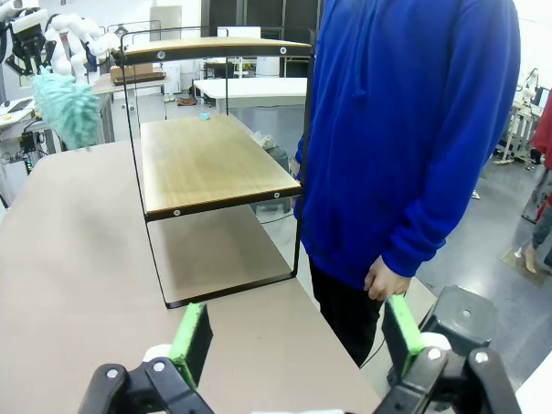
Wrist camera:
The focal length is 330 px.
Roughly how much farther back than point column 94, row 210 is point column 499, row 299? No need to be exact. 88 centimetres
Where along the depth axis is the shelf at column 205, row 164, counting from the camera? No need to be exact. 49 centimetres
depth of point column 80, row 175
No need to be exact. 81 centimetres
